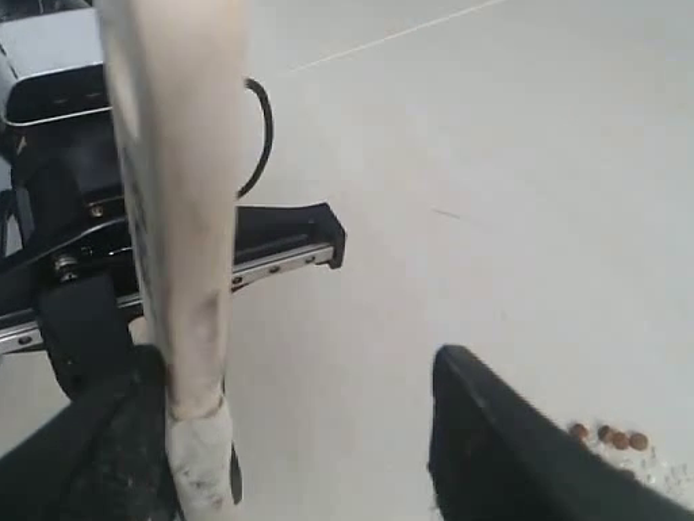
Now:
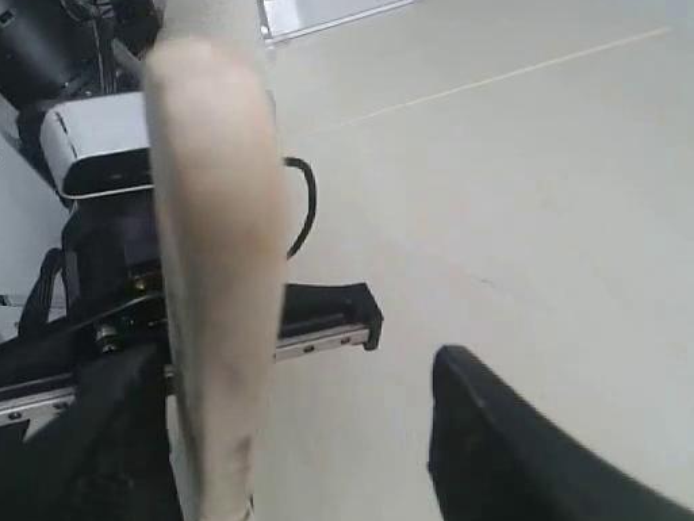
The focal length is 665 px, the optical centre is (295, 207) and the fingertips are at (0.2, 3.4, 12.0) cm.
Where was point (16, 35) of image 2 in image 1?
out of view
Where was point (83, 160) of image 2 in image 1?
[24, 81]
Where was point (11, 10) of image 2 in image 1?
out of view
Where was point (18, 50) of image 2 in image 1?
out of view
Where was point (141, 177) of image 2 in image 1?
[88, 101]
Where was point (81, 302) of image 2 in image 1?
[37, 236]
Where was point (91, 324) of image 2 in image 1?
[49, 255]
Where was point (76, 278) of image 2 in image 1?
[29, 212]
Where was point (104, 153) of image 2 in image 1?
[47, 73]
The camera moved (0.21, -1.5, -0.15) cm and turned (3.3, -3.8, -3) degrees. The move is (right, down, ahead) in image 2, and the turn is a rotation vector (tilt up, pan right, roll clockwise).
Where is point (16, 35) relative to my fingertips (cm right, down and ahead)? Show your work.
In image 1: out of view, so can't triangulate
Depth by eye ≈ 29.5 cm
Right of the camera ≈ -12.2 cm
Down from the camera ≈ -7.5 cm
Offset = (right, down, depth) - fingertips = (-12.2, -7.5, 29.5) - (0.2, 3.4, 12.0) = (-12.4, -10.9, 17.5) cm
Between the fingers? no
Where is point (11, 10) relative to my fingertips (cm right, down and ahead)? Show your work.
In image 1: out of view, so can't triangulate
Depth by eye ≈ 29.4 cm
Right of the camera ≈ -12.4 cm
Down from the camera ≈ -8.6 cm
Offset = (right, down, depth) - fingertips = (-12.4, -8.6, 29.4) - (0.2, 3.4, 12.0) = (-12.6, -12.0, 17.4) cm
Between the fingers? no
